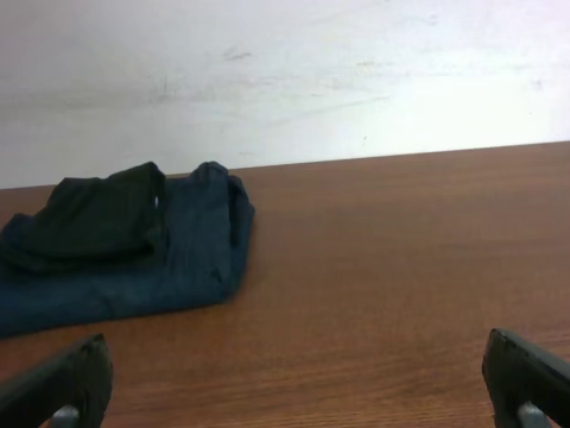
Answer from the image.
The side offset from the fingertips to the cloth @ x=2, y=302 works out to 10 inches left.
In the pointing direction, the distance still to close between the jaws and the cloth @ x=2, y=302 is 7 inches.
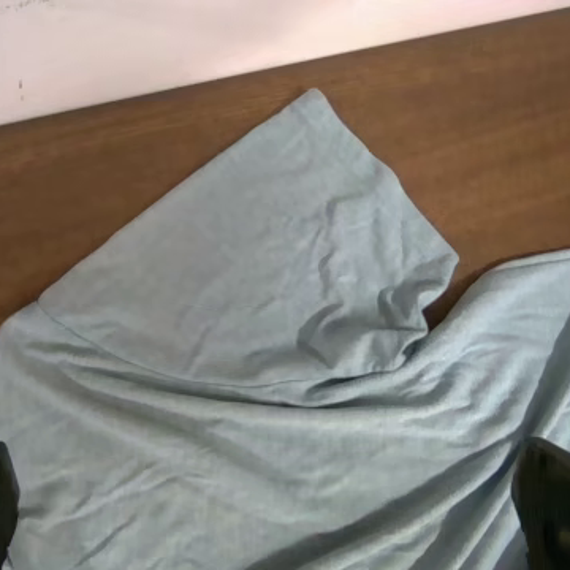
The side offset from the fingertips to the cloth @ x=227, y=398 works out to 1 inch left.
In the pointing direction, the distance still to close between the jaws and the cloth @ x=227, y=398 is 7 inches.
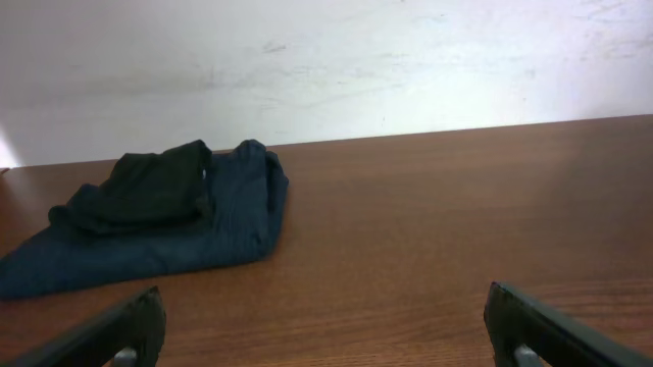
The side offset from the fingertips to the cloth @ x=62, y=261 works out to 10 inches left.
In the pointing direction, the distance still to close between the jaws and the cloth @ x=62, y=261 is 7 inches.
